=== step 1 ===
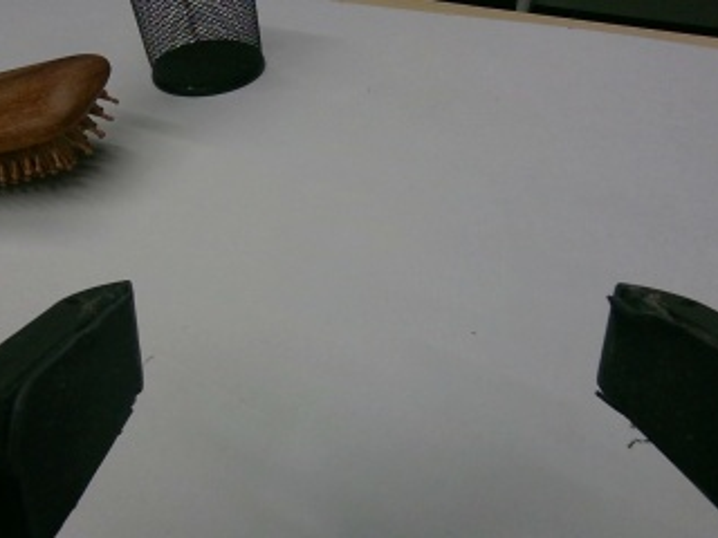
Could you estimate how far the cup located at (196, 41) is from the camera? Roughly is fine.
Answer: 12 in
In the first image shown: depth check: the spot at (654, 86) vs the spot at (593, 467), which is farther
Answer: the spot at (654, 86)
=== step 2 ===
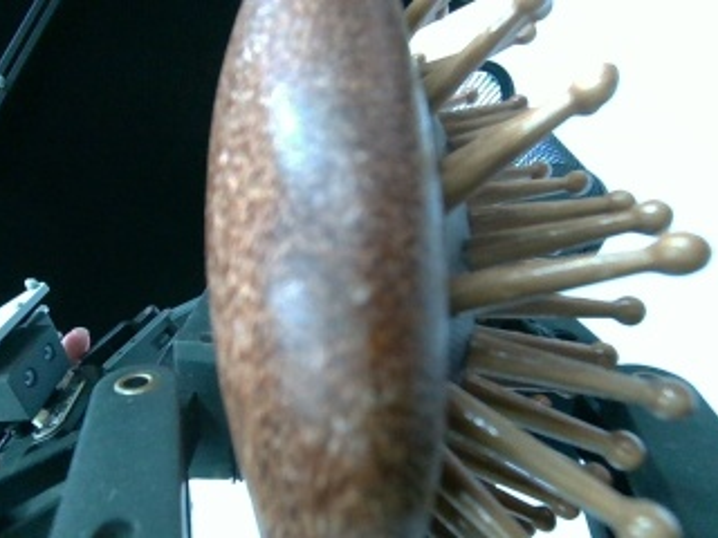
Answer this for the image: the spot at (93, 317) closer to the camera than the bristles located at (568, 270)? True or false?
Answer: false
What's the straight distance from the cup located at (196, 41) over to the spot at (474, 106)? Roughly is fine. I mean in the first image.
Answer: 7 in
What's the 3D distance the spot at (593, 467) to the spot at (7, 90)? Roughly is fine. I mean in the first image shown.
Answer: 12 in
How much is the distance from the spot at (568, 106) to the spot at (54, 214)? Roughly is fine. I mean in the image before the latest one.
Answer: 12 in
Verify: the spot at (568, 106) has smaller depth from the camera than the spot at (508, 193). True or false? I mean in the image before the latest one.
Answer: false
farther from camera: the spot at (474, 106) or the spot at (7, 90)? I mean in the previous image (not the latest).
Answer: the spot at (474, 106)
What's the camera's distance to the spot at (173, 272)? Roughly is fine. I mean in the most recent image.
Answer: 49 in
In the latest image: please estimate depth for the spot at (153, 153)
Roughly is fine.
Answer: 47 in
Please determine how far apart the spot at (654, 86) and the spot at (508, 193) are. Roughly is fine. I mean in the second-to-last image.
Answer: 6 in
